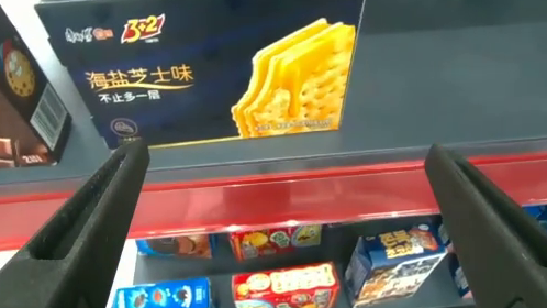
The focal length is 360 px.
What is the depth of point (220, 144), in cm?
23.2
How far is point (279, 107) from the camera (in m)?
0.216
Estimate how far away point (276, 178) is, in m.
0.222
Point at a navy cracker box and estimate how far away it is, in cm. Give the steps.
Position in the image: (205, 55)
Edge pixels: (62, 60), (350, 60)
Size in pixels = 350 - 62 = 288 px
Physical size ~ 15.0 cm
Distance = focal length * physical size / size in pixels = 360 * 15.0 / 288 = 18.8 cm
